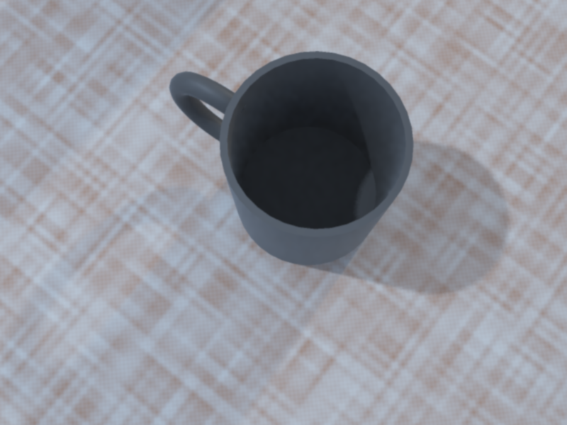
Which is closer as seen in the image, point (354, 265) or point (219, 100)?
point (219, 100)

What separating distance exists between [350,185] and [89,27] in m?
0.165

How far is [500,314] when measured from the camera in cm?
32.3

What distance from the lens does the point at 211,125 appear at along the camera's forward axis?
12.35 inches

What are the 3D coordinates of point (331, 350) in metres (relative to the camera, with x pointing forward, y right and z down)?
(0.319, 0.023, 0.068)

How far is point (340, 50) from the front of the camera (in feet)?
1.153

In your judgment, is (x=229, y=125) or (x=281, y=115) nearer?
(x=229, y=125)

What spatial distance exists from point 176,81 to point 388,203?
0.104 meters

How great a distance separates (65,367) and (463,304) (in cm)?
19.8

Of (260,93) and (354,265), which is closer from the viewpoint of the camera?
(260,93)

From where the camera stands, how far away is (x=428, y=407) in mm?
314

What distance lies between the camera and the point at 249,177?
0.333m

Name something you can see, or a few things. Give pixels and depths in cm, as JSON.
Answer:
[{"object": "mug", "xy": [306, 150], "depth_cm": 33.6}]

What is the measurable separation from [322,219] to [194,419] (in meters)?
0.116

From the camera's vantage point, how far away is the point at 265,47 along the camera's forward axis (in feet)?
1.154

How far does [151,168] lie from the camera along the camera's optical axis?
33.8 cm

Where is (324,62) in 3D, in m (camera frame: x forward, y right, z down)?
(0.261, 0.016, -0.060)

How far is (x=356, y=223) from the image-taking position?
24.4 centimetres
